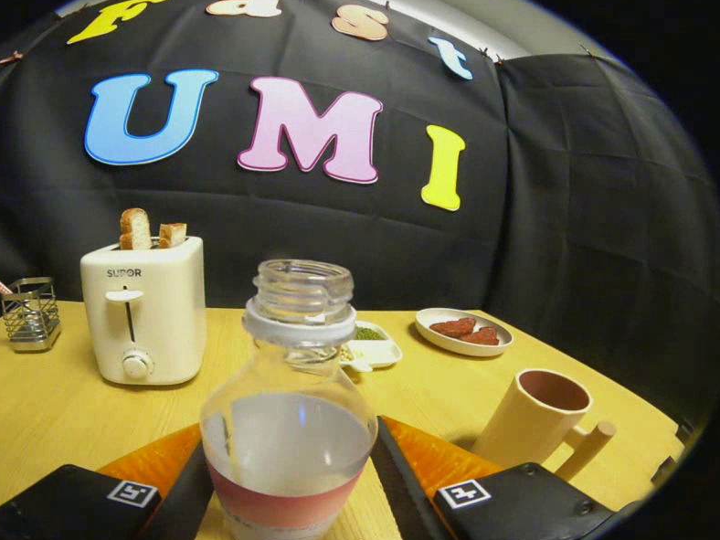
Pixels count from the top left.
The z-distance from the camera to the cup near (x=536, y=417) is 160 millimeters.
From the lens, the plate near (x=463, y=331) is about 540 millimeters away.
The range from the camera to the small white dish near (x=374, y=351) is 407 millimeters.
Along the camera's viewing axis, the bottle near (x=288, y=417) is 80 millimeters out.
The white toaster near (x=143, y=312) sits 217 millimeters from the camera.
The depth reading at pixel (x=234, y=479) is 70 millimeters.
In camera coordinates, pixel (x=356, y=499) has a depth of 151 millimeters.
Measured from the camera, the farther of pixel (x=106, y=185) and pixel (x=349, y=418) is pixel (x=106, y=185).
